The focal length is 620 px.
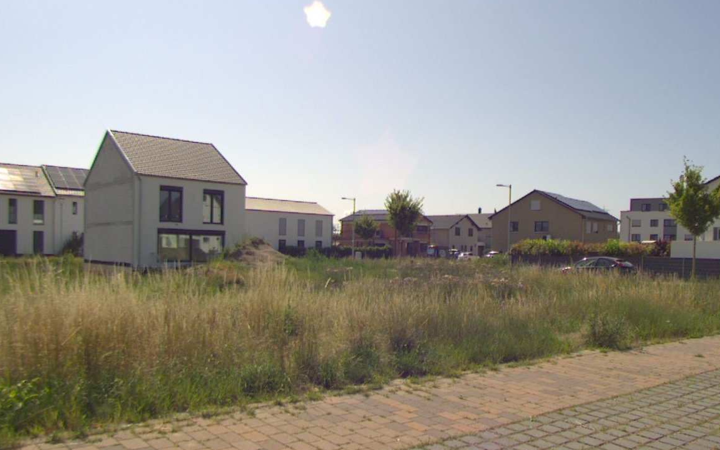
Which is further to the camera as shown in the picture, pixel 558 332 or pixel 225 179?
pixel 225 179

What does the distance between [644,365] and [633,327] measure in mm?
2978

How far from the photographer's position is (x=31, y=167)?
65645 mm

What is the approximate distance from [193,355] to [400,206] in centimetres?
3646

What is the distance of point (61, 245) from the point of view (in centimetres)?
6204

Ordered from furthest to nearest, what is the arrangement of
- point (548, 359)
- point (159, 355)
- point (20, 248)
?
point (20, 248) → point (548, 359) → point (159, 355)

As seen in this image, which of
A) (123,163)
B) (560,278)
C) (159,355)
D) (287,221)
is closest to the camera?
(159,355)

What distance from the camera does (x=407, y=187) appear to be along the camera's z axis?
43.3 m

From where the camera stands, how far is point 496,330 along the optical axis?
8580mm

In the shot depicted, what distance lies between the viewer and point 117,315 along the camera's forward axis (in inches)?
236

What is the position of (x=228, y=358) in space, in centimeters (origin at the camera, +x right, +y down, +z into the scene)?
(-129, 127, 613)

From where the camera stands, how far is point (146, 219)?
42.2 m

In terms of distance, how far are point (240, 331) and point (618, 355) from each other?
208 inches

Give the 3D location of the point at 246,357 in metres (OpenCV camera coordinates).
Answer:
(-1.16, 1.32, 6.43)

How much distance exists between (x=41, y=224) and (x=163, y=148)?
22.1 meters

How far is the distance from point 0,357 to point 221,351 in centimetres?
189

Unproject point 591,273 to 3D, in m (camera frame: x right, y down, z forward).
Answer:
(9.54, 1.93, 24.99)

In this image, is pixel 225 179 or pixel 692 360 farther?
pixel 225 179

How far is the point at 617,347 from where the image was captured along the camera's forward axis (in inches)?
372

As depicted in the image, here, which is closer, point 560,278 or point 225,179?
point 560,278

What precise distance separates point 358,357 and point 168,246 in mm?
50684

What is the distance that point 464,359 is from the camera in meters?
7.57

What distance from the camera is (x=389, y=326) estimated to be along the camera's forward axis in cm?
767
